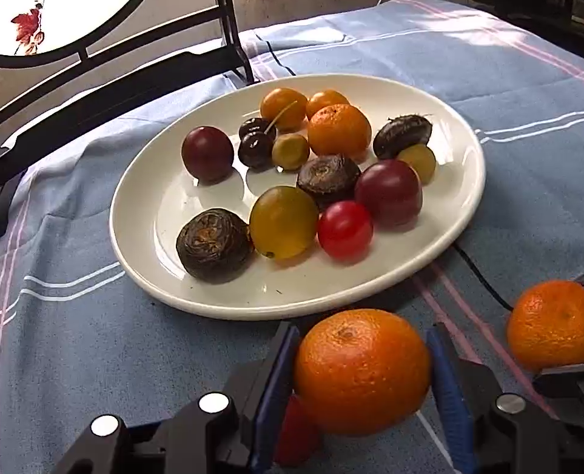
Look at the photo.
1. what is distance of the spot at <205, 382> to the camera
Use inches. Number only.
6.8
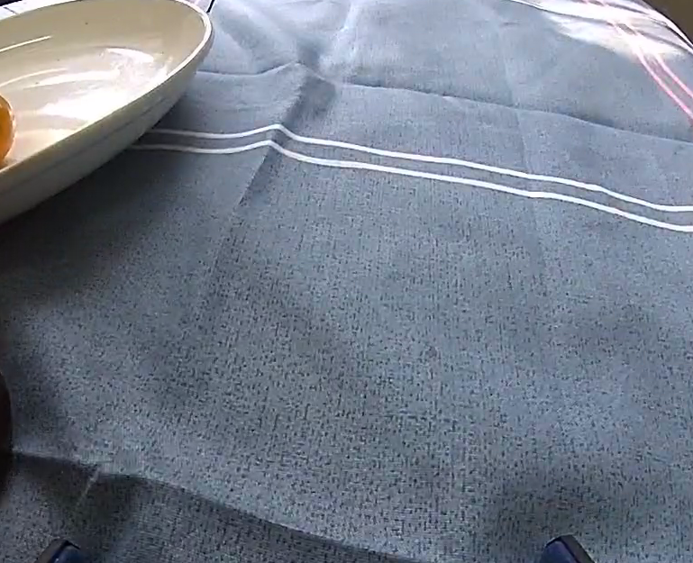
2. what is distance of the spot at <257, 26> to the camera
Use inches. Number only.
13.0
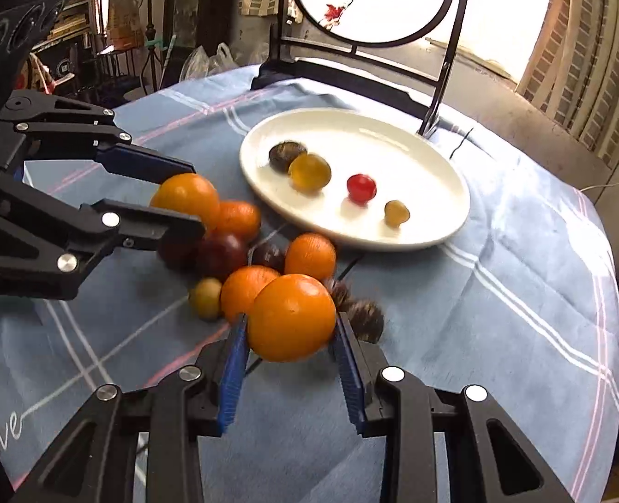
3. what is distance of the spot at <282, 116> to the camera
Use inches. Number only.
13.2
